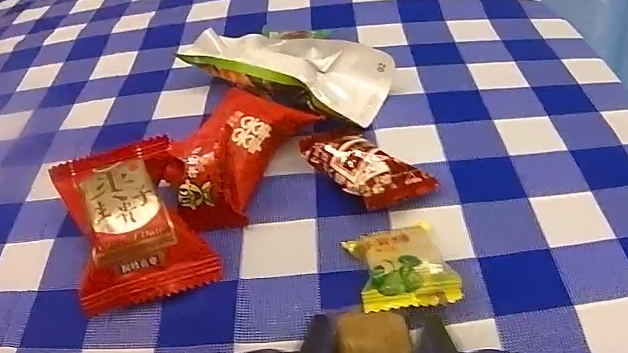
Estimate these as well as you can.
the red candy at (383, 181) est. width: 2.1 cm
the red candy at (383, 181) length: 5.1 cm
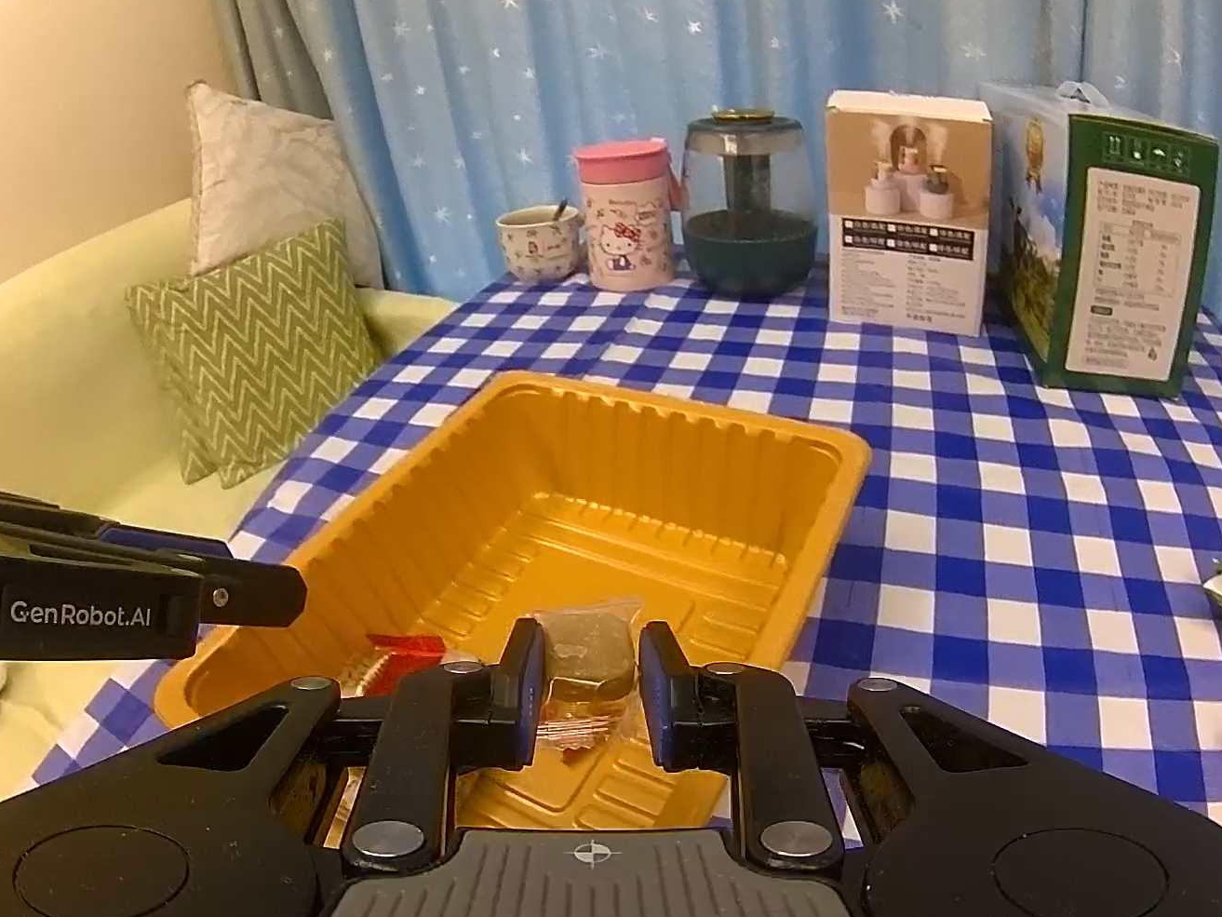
the pink cartoon cup at (626, 177) est. width: 8.2 cm
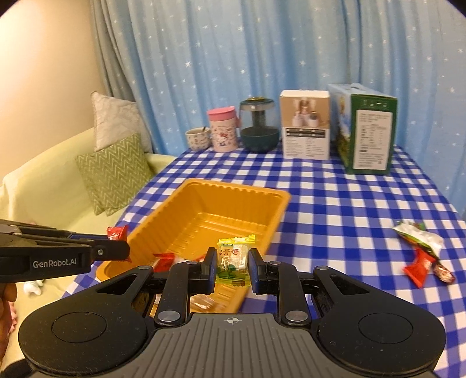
the small cup at (198, 138) est. width: 8.2 cm
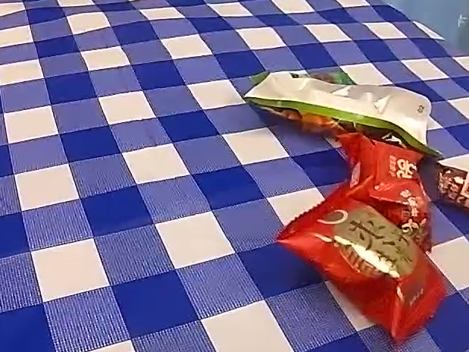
the red snack packet at (343, 235) est. width: 3.4 cm
